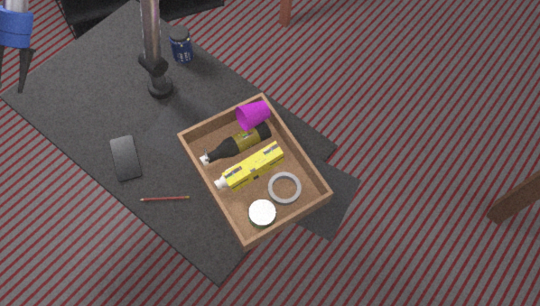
How much is the distance from the bottle @ (238,143) to the phone @ (125,158)? Answer: About 35 centimeters.
Distance of the cup @ (252,115) from the lens? Answer: About 137 centimeters.
What is the depth value of the phone @ (125,158)? Answer: About 142 centimeters.
dist the cup @ (252,115) to the spot at pixel (269,217)? Answer: About 31 centimeters.
Give the depth of the bottle @ (238,143) relative to the camera. Answer: About 140 centimeters.
For my depth test, please say which of the spot at pixel (219,42) and the spot at pixel (269,217) is the farther object. Answer: The spot at pixel (219,42).
